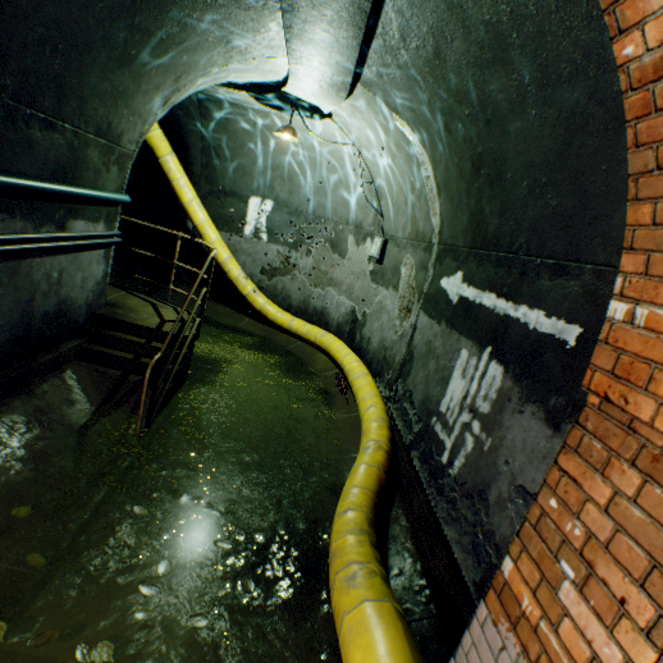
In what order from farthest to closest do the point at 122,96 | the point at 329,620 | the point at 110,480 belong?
the point at 122,96 > the point at 110,480 > the point at 329,620

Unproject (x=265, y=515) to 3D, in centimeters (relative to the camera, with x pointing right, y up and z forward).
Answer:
(-71, -198, 424)

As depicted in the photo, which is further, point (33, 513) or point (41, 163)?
point (41, 163)

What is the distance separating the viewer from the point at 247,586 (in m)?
3.04

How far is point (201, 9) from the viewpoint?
409 centimetres

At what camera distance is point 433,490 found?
4166 millimetres

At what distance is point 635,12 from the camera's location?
1243 mm

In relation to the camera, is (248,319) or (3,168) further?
(248,319)

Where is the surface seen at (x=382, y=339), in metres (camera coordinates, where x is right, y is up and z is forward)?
(0.93, -0.18, 7.67)

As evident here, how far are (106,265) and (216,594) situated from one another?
4.75m

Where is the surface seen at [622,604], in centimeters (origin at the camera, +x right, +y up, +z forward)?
(89, -83, 122)

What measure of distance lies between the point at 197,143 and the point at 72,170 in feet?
18.8

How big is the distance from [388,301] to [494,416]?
4.50 meters

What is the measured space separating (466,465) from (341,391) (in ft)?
13.5

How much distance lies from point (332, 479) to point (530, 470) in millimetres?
2662

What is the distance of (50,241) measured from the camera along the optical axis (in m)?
4.39

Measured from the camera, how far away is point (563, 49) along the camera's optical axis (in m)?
2.52

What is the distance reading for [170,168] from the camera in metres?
8.86

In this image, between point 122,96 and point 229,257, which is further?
point 229,257

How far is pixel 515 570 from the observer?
170 cm

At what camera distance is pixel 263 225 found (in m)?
10.3

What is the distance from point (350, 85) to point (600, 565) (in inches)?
222

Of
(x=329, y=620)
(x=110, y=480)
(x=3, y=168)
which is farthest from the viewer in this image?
(x=110, y=480)
